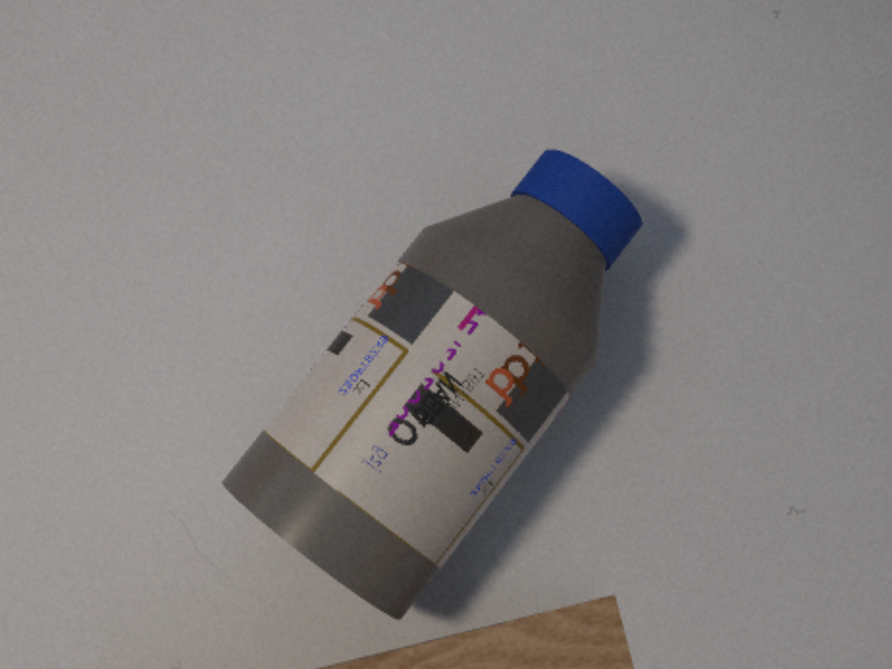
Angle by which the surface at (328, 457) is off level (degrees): 13°
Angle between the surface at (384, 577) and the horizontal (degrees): 47°
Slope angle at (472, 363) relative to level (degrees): 15°
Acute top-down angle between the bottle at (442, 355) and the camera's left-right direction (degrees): 52°
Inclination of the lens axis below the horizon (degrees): 78°
